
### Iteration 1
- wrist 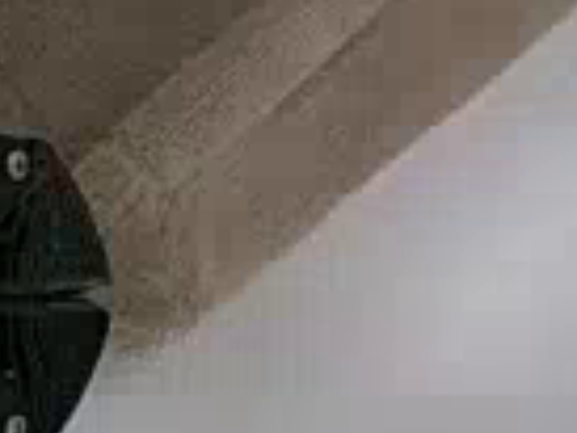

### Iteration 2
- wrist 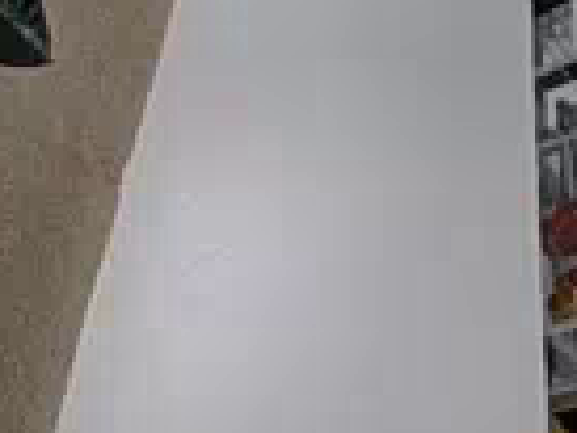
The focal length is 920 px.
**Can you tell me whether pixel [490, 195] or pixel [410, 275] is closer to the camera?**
pixel [410, 275]

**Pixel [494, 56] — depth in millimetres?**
819

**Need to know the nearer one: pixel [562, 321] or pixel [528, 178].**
pixel [528, 178]

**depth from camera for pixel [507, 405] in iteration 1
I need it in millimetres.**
390

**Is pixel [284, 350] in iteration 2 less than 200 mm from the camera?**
No.

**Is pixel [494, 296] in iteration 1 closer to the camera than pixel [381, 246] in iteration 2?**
Yes.

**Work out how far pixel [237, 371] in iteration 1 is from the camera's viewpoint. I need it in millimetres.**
318

